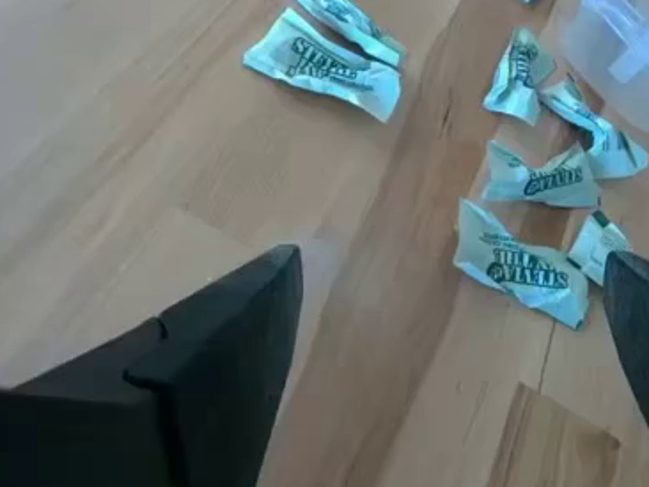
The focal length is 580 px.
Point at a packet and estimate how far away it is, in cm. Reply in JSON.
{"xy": [522, 268], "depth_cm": 22.0}
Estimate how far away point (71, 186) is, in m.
0.181
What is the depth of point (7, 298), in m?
0.161
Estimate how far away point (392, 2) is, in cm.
26.9
